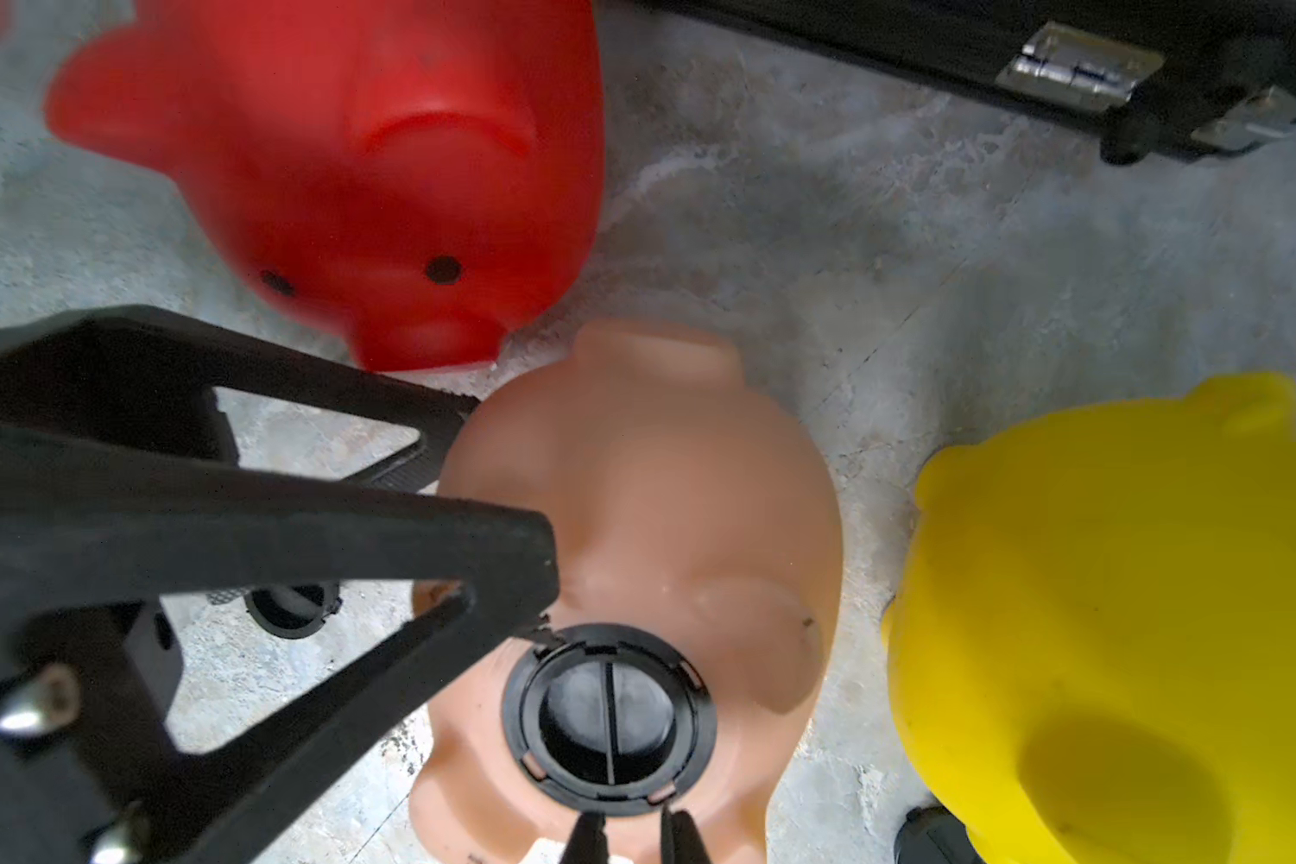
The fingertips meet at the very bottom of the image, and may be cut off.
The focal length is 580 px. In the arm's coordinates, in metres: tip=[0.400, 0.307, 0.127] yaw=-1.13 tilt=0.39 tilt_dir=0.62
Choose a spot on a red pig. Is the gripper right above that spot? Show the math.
Red pig: at (373, 141)
Going straight down, the gripper lands at: (633, 761)
Error right in the image ≈ -0.048 m
Error up in the image ≈ 0.112 m
Image right, in the arm's axes = (cos(yaw), sin(yaw)) = (cos(-1.13), sin(-1.13)) = (0.427, -0.904)
Image up, in the arm's axes = (-sin(yaw), cos(yaw)) = (0.904, 0.427)
Move = error right × image right + error up × image up = -0.048 × (0.427, -0.904) + 0.112 × (0.904, 0.427) = (0.081, 0.091) m
New position = tip + move = (0.400, 0.307) + (0.081, 0.091) = (0.481, 0.398) m
Length of the move = √(0.081² + 0.091²) = 0.122 m
Lined up (within 0.02 m)? 0.122 ≥ 0.02, so no
